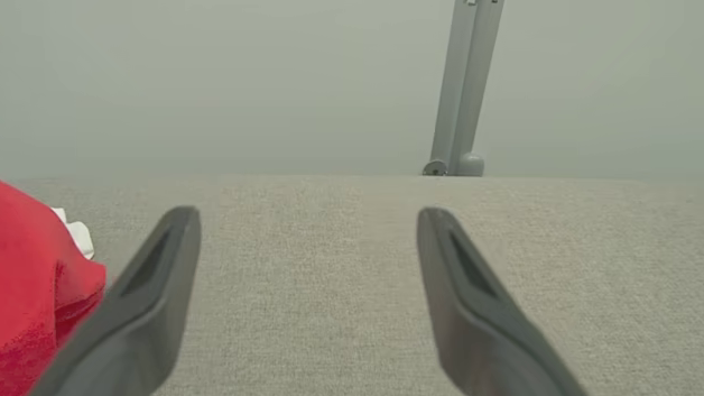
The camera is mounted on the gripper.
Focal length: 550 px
Need to know how much deeper the spot at column 633, row 53 is than the spot at column 278, row 358. -> Roughly 0.513 meters.
Can you tell me whether the spot at column 509, row 212 or the spot at column 74, row 55 is closer to the camera? -> Closer: the spot at column 509, row 212
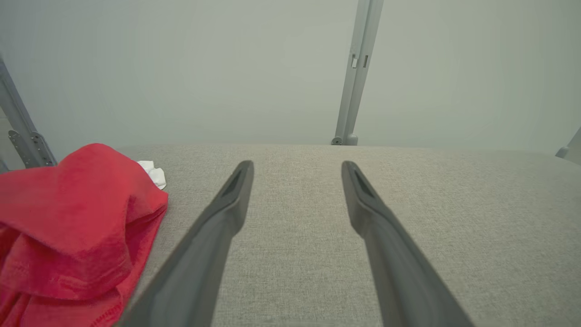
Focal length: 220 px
Need to know how much deeper the spot at column 210, row 187 is than the spot at column 399, row 242. -> Roughly 0.234 meters.
Can you tell me whether the spot at column 453, row 120 or the spot at column 171, row 286 is closer to the camera? -> Closer: the spot at column 171, row 286
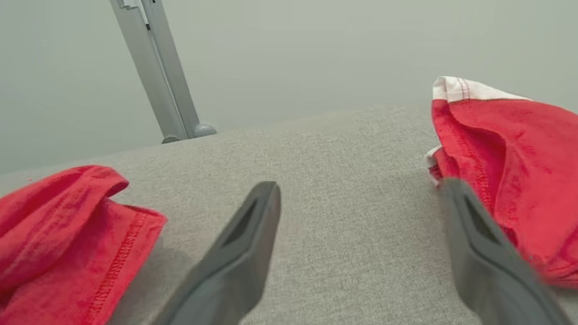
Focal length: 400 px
Need to know how much deeper the spot at column 192, row 32 is than the spot at column 417, row 276. -> Roughly 0.472 meters.
Can you tell me whether the spot at column 227, row 182 or the spot at column 203, row 39 is closer to the camera? -> Closer: the spot at column 227, row 182
